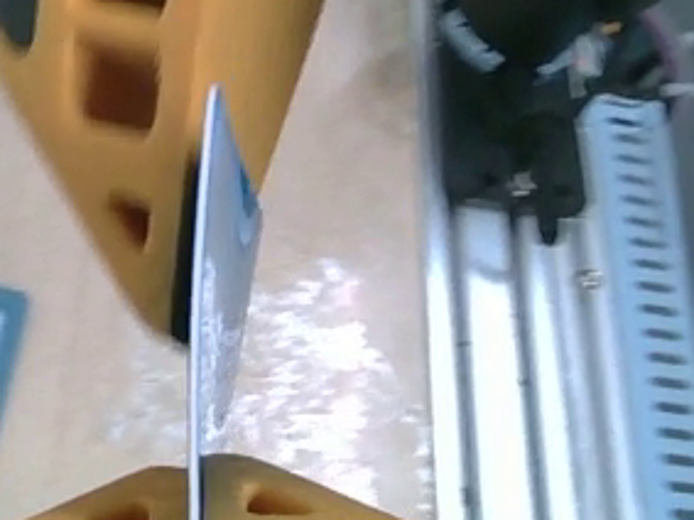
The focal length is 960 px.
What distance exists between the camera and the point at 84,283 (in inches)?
14.84

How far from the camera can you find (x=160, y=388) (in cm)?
37.4

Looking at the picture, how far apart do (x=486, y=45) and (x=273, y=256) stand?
0.15m

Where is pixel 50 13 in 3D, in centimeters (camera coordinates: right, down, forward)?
(-3.1, -2.6, 9.7)

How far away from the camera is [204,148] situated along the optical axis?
95mm

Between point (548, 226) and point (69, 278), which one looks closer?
point (69, 278)

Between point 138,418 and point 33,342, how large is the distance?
0.164ft

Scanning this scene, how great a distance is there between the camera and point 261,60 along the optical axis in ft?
0.38

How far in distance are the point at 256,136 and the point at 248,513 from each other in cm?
5.2

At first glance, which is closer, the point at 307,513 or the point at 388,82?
the point at 307,513

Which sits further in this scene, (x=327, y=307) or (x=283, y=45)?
(x=327, y=307)

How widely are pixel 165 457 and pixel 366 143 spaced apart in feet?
0.56

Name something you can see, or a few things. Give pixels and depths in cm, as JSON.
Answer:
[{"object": "card", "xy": [207, 307], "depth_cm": 9.1}, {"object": "aluminium rail", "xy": [560, 381], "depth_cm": 43.8}]

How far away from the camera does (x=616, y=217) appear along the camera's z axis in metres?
0.48

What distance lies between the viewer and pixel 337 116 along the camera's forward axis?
0.45 metres

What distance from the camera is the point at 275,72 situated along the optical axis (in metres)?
0.12

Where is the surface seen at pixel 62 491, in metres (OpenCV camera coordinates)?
(-0.104, 0.085, 0.348)

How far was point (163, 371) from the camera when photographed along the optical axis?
1.237ft
